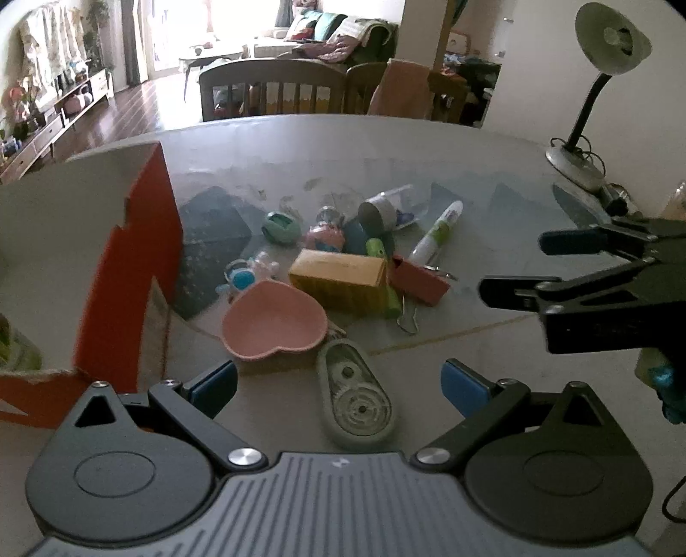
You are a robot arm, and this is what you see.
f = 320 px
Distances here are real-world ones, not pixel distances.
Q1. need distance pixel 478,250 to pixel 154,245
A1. 32.0 centimetres

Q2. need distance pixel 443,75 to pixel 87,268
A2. 113.8 centimetres

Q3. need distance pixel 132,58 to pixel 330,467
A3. 501.3 centimetres

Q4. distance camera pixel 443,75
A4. 89.1 centimetres

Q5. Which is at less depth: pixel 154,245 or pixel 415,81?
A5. Pixel 154,245

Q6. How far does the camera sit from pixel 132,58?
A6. 281.3 centimetres

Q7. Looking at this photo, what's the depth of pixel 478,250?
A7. 33.4 centimetres

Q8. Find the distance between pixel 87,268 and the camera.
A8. 25.7 centimetres

